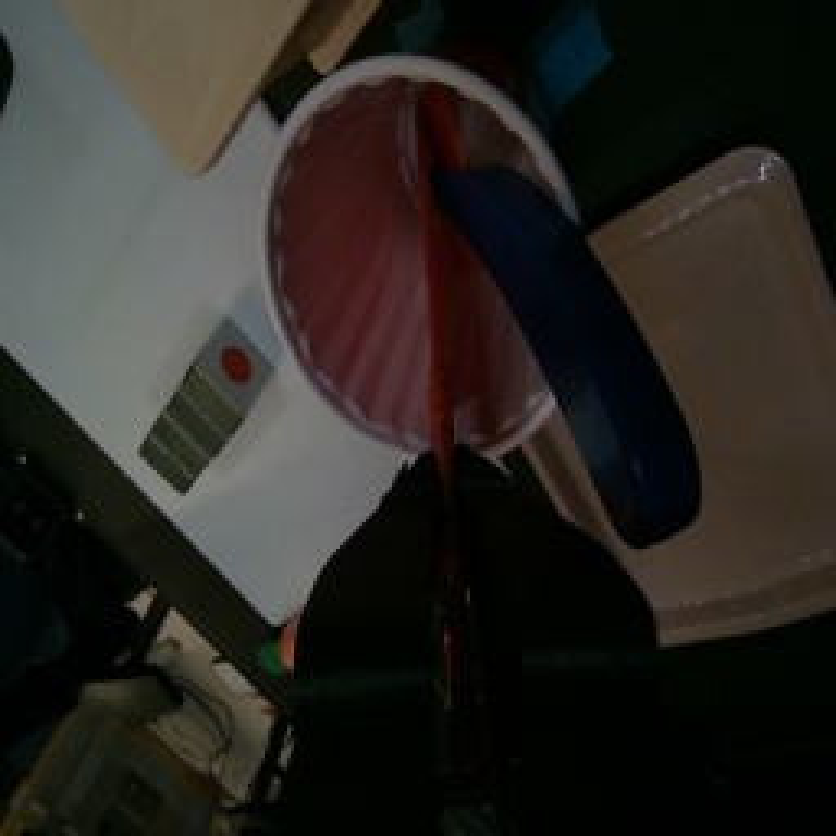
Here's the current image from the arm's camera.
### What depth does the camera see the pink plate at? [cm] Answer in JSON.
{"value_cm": 24.8}

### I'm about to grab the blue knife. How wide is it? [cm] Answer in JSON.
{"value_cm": 2.4}

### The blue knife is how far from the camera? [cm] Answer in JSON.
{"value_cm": 11.6}

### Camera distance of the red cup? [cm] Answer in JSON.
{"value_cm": 21.2}

